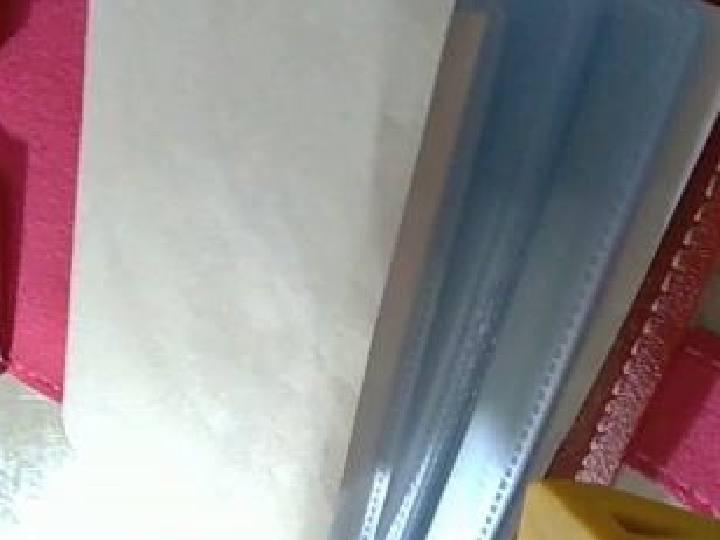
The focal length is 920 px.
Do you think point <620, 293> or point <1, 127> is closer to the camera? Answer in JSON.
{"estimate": "point <620, 293>"}
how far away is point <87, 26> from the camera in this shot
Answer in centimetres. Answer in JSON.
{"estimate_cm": 12.7}
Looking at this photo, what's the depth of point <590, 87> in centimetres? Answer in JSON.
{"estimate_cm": 10.3}
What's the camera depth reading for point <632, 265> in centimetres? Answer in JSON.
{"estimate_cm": 11.0}
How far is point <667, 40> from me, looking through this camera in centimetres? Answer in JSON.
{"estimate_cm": 9.7}
